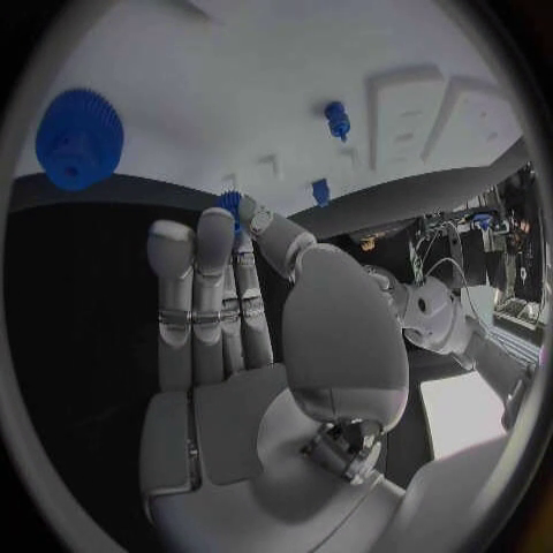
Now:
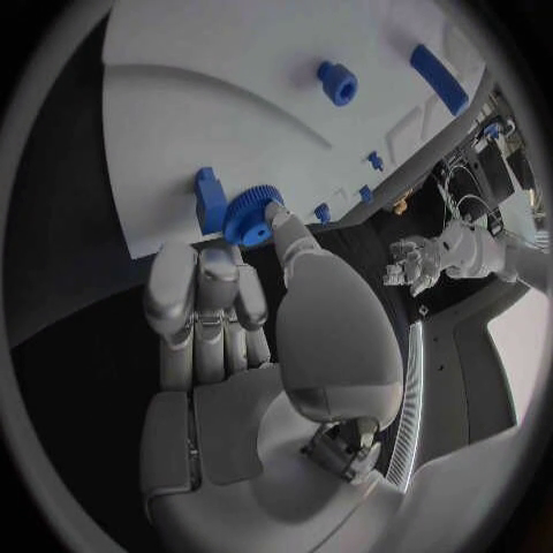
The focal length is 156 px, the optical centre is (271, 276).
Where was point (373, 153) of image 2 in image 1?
[337, 106]
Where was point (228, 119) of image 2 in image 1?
out of view
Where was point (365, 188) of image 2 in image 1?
[322, 183]
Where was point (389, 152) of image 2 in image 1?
[371, 136]
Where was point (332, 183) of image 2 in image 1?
[247, 131]
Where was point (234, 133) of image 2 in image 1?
out of view
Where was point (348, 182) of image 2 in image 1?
[287, 150]
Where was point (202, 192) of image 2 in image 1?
moved
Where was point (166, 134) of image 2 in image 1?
out of view
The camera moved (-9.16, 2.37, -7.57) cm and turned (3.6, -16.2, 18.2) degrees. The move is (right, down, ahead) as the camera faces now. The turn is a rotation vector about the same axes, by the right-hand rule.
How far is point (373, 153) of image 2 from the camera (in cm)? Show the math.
Match in image 1: (337, 106)
Lens distortion: too large to triangulate
Depth: about 14.3 cm
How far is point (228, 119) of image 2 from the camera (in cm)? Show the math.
Match in image 1: out of view, so can't triangulate
Depth: about 6.2 cm
